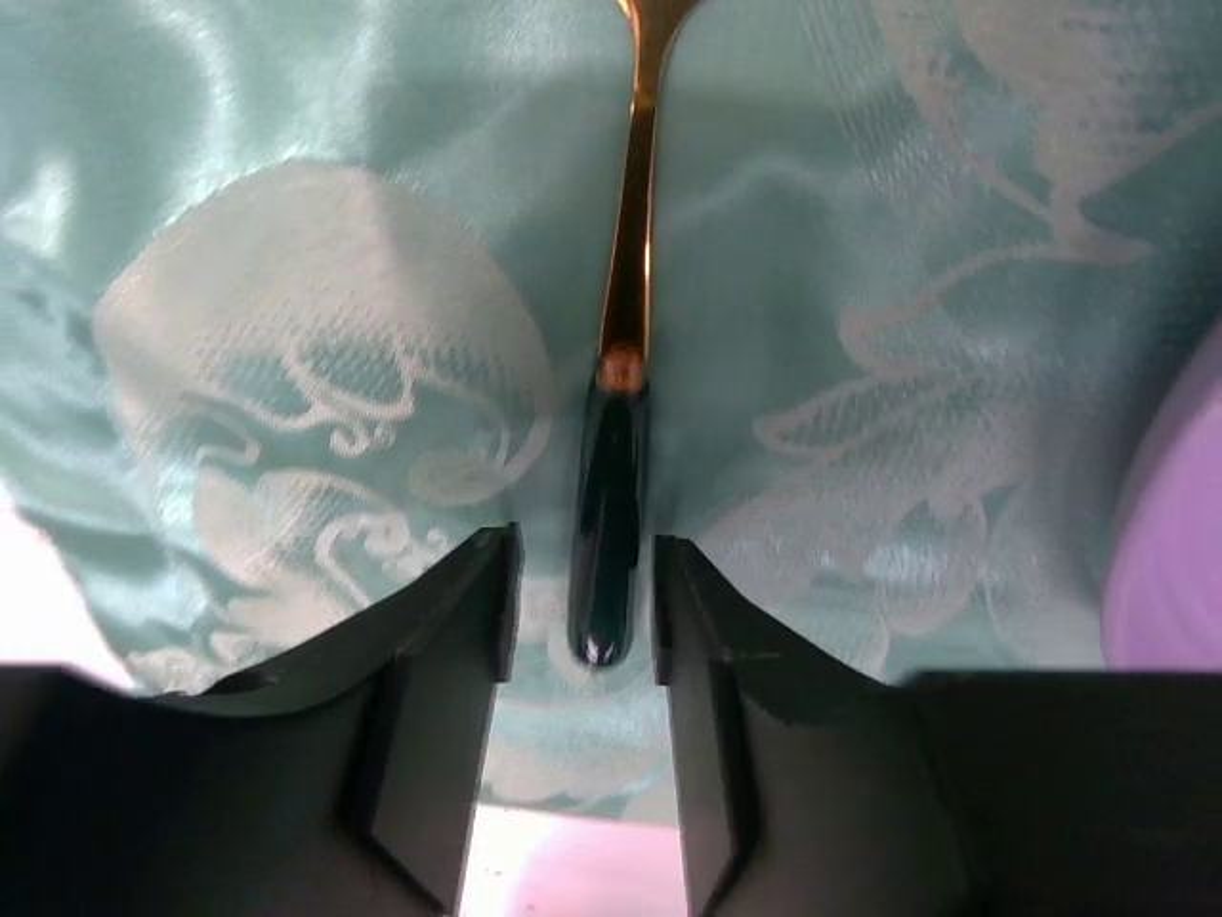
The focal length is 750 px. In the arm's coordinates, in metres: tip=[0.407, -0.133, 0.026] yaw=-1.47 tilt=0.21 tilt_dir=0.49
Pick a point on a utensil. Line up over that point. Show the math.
Utensil: pixel (600, 568)
Going straight down, the gripper lands at: (580, 549)
Error right in the image ≈ 0.005 m
Error up in the image ≈ -0.003 m
Image right, in the arm's axes = (cos(yaw), sin(yaw)) = (cos(-1.47), sin(-1.47)) = (0.101, -0.995)
Image up, in the arm's axes = (-sin(yaw), cos(yaw)) = (0.995, 0.101)
Move = error right * image right + error up * image up = 0.005 * (0.101, -0.995) + (-0.003) * (0.995, 0.101) = (-0.002, -0.005) m
New position = tip + move = (0.407, -0.133) + (-0.002, -0.005) = (0.405, -0.138) m
Length of the move = sqrt((-0.002)^2 + (-0.005)^2) = 0.005 m
Lined up already (within 0.02 m)? 0.005 < 0.02, so yes
